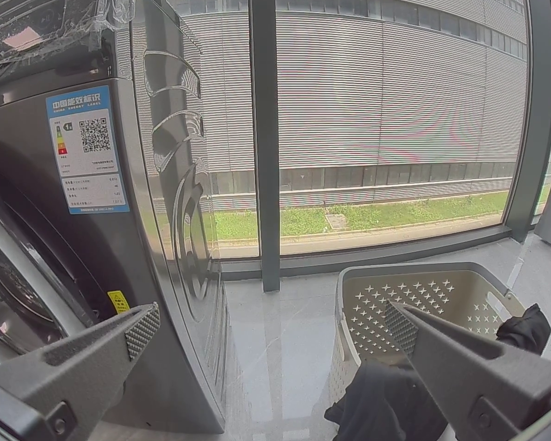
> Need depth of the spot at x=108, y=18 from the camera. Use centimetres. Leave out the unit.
11.6
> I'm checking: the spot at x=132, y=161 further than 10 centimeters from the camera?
Yes
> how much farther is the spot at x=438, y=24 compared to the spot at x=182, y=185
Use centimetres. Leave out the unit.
32.5
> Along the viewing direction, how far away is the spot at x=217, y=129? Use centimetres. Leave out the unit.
77.7
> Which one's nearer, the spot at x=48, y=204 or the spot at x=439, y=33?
spot at x=48, y=204
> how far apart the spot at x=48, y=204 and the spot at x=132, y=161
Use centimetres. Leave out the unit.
10.6
